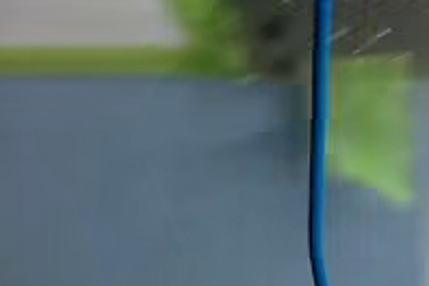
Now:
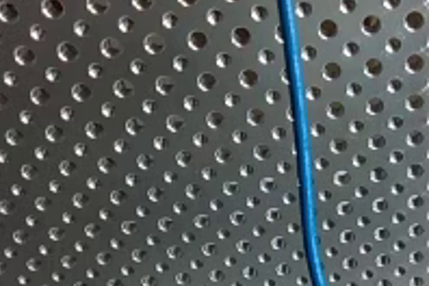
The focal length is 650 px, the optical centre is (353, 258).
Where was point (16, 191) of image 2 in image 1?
out of view
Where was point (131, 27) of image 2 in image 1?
out of view
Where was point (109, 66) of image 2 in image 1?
out of view
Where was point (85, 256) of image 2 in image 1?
out of view
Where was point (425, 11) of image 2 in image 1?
out of view
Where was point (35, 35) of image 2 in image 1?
out of view
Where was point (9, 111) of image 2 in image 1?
out of view
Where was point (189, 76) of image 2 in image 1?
out of view
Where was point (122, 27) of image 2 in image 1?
out of view
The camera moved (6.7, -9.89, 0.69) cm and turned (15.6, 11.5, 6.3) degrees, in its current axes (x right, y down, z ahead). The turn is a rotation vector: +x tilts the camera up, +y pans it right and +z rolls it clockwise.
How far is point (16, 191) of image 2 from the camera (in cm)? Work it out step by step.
In image 1: out of view, so can't triangulate
Estimated depth ≈ 34.7 cm
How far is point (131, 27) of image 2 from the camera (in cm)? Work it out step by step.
In image 1: out of view, so can't triangulate
Estimated depth ≈ 29.9 cm
